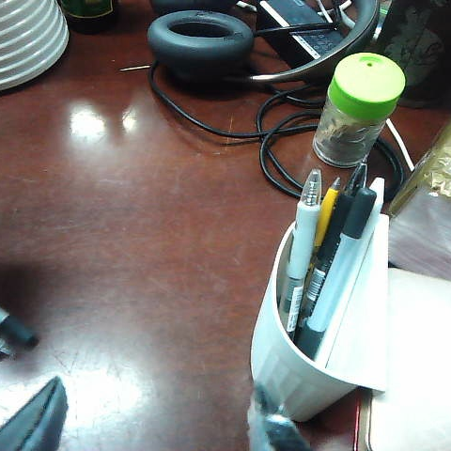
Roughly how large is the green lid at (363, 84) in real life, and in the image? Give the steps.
True size ~ 4.7 cm
Edges: (333, 74), (397, 96)
Size in the image = sqrt((397 - 333)**2 + (96 - 74)**2) = 68 px
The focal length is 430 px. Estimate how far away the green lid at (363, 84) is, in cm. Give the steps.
Depth = focal length * true size / size in the image = 430 * 4.7 / 68 = 29.7 cm
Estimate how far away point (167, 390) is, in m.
0.268
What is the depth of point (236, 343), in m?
0.285
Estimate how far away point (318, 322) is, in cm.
23.8
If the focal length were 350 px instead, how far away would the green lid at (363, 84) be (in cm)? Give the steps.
Depth = focal length * true size / size in the image = 350 * 4.7 / 68 = 24.2 cm
